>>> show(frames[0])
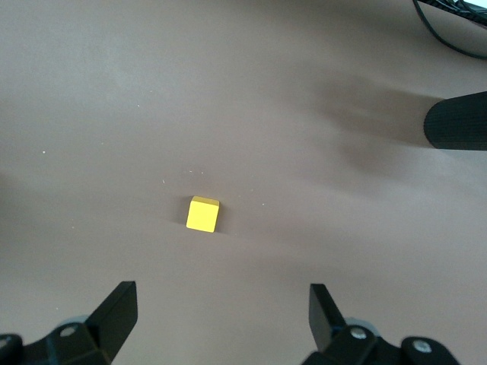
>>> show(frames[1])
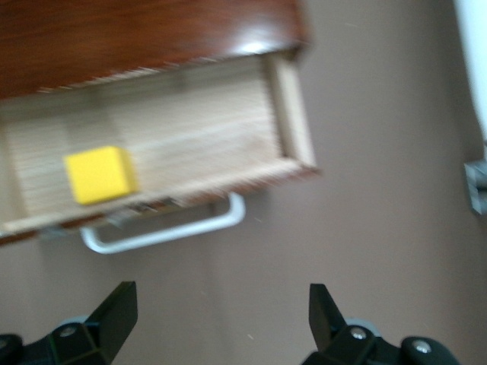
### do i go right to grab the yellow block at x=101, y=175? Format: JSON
{"estimate": false}

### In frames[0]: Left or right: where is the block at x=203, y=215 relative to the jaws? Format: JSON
{"estimate": "left"}

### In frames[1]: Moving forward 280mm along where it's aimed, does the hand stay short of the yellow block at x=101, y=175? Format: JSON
{"estimate": false}

